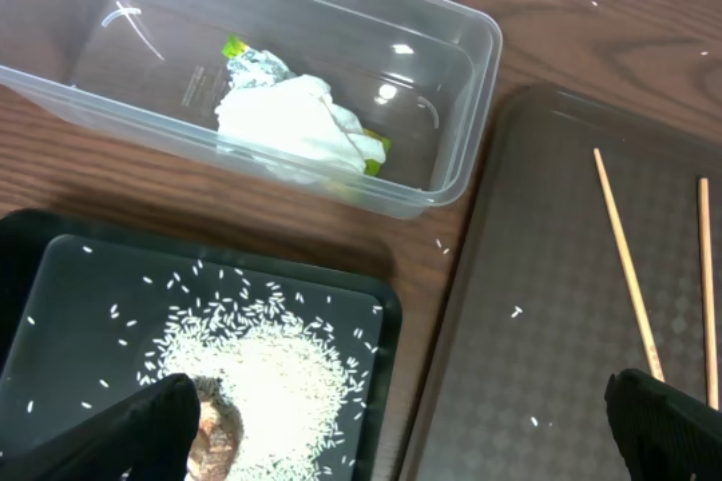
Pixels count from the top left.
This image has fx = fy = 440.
left or right from the gripper to the black tray near (63, 266) = left
the black tray near (63, 266) forward separation from fingertips along the approach axis (cm) = 19.9
